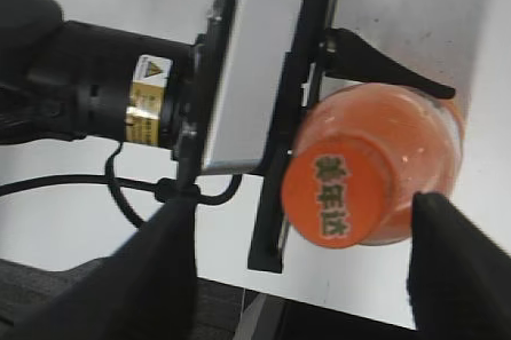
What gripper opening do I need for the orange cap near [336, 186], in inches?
It's about 1.4 inches across.
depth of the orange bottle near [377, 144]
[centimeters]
Roughly 18.9 centimeters.
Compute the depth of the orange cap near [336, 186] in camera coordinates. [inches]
Somewhere near 7.0 inches.
